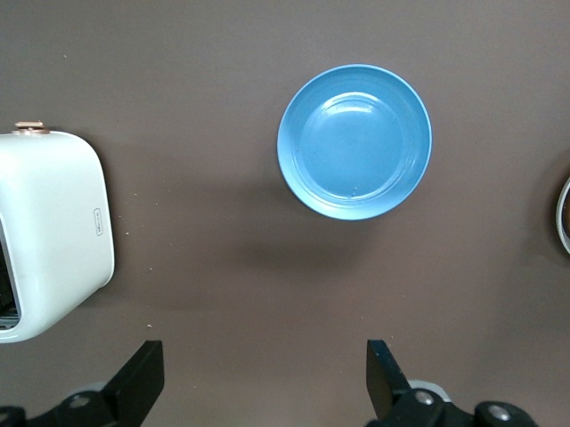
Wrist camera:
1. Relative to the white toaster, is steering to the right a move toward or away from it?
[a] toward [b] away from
b
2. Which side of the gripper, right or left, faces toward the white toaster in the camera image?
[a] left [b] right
a
